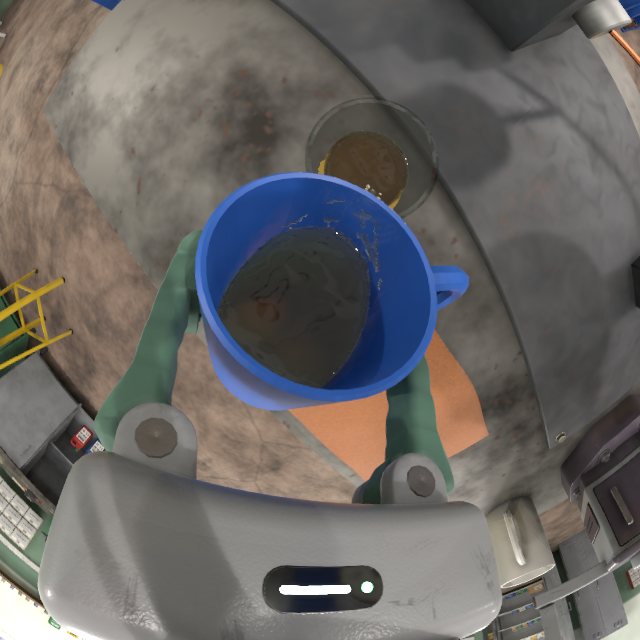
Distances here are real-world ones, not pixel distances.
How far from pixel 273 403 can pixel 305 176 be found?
85 millimetres

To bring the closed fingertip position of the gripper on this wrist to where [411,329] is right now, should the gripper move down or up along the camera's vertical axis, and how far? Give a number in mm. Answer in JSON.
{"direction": "down", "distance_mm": 18}

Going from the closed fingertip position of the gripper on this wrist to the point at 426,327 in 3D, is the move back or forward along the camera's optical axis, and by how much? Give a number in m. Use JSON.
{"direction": "back", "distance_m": 0.044}

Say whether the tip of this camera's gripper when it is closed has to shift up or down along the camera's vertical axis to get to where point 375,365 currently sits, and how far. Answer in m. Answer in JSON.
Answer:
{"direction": "down", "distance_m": 0.032}

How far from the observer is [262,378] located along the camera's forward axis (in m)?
0.068

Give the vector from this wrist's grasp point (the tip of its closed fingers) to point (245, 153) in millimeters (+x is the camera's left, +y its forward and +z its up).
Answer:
(52, 70, 122)

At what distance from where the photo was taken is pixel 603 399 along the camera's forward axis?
0.810ft

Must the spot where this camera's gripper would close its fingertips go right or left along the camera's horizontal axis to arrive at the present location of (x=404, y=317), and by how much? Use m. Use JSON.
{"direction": "right", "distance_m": 0.042}

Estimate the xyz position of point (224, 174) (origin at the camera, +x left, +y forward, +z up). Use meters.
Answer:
(0.081, 0.213, 0.123)

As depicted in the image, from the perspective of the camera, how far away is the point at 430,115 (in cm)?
16.5

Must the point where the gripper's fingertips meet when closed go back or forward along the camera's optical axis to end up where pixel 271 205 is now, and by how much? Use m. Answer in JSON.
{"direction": "back", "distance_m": 0.031}

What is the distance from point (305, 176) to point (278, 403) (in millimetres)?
83

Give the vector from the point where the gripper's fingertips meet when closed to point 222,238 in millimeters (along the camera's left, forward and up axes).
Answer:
(25, -42, 13)

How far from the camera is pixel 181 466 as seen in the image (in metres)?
0.047

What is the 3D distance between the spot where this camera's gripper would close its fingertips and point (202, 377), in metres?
1.372

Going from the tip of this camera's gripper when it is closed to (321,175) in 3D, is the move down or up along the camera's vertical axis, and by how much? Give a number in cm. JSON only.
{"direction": "up", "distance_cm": 3.8}

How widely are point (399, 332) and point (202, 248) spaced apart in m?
0.076

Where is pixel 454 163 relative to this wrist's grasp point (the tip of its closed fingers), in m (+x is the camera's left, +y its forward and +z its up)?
(-0.110, 0.043, 0.103)

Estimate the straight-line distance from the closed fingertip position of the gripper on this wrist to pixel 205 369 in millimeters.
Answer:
1329

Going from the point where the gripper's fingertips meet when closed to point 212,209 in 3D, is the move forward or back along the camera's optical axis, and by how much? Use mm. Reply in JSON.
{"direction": "forward", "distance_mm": 92}
